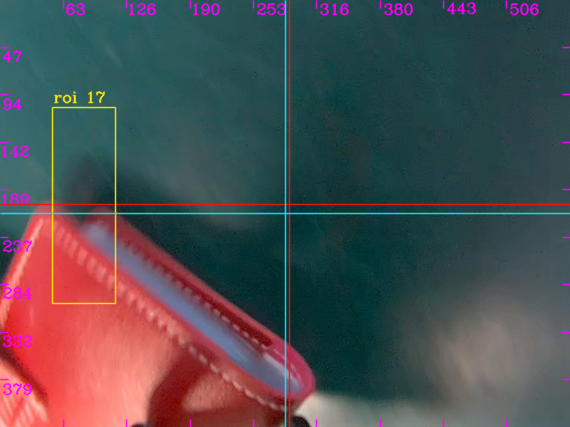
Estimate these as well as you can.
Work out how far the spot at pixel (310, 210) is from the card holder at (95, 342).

57 mm.

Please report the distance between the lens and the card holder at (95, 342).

86 mm.

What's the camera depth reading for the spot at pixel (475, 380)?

105 mm.

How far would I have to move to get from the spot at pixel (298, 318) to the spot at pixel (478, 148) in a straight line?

52 mm.

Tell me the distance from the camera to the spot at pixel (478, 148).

94 mm.

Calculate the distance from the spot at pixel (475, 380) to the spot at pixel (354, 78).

70 mm.

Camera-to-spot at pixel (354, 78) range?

93 mm.

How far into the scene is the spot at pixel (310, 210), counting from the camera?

100 mm.

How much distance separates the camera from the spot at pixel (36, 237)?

85 mm.

